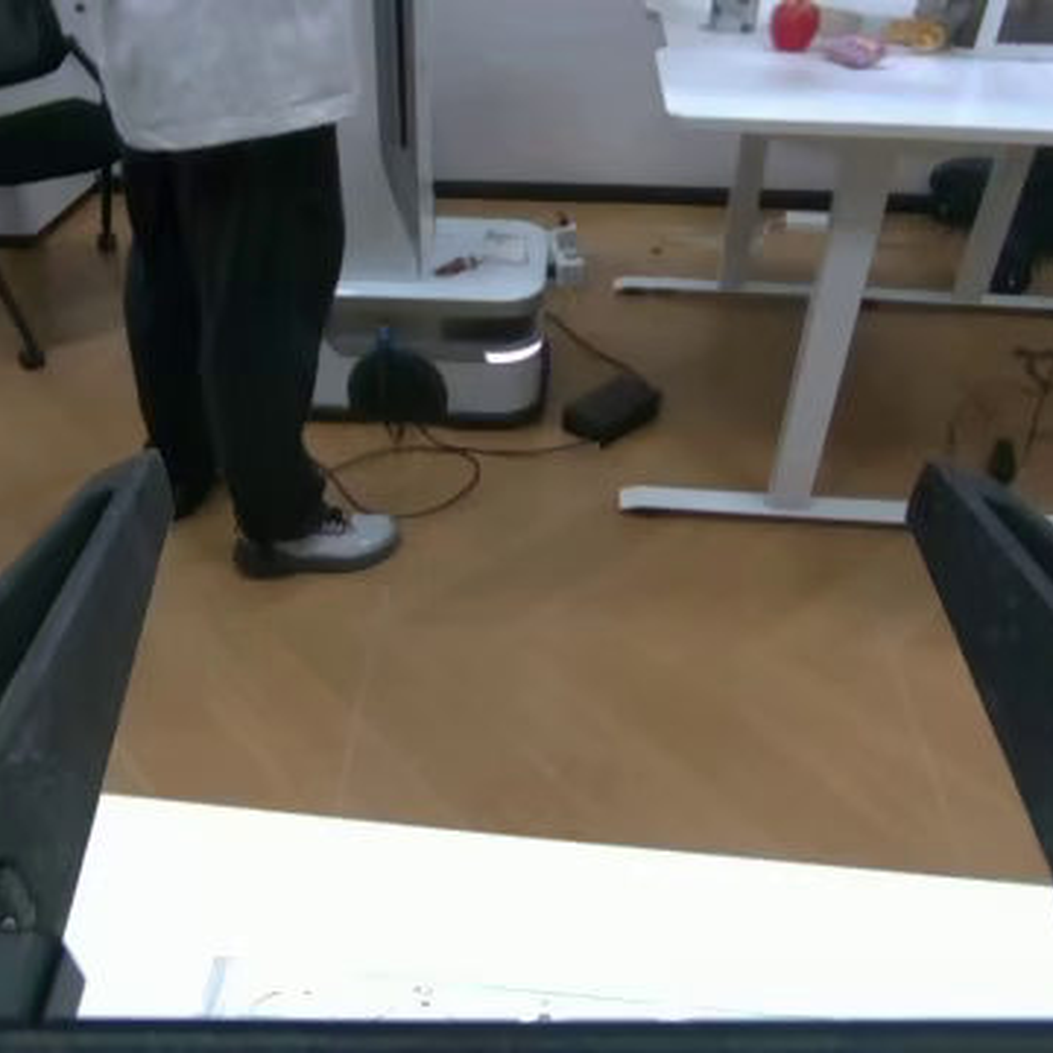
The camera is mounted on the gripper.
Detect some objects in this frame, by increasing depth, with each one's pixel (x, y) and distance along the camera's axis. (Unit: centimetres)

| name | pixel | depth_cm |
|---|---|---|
| black power adapter | [1001, 463] | 178.7 |
| white mobile robot base | [466, 296] | 179.4 |
| black power adapter | [624, 405] | 191.4 |

